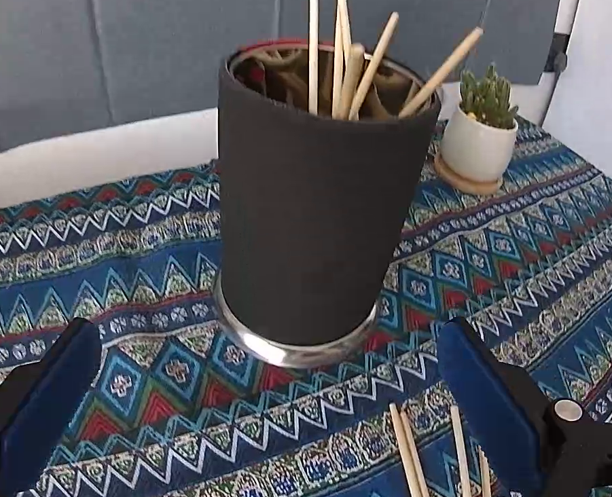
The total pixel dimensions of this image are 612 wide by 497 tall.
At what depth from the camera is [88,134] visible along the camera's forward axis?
16.15 inches

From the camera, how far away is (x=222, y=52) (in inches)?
16.49

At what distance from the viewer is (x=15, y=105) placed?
342 mm

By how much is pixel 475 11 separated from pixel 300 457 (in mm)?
629

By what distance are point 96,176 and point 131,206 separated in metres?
0.15

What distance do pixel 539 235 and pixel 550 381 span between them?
17.1 cm

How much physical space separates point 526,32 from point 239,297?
0.71 meters

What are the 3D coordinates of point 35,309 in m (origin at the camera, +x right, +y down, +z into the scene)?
(-0.189, 0.048, 0.250)

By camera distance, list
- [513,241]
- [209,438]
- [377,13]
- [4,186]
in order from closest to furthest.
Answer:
1. [209,438]
2. [513,241]
3. [4,186]
4. [377,13]

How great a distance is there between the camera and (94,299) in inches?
10.47

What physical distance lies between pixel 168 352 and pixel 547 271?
1.064 ft

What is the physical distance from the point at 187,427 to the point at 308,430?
68 mm

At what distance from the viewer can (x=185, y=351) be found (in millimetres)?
252

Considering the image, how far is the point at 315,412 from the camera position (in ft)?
0.77

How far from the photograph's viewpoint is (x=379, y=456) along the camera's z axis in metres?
0.22

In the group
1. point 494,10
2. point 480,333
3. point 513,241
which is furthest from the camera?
point 494,10

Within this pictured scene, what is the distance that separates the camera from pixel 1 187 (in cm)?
38.8

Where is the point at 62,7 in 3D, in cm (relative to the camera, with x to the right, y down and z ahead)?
(-23.1, -22.7, 30.0)

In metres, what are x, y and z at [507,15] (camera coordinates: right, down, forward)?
(0.350, -0.375, 0.564)

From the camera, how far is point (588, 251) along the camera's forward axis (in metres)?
0.37

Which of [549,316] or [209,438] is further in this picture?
[549,316]

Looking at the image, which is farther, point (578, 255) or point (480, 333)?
point (578, 255)
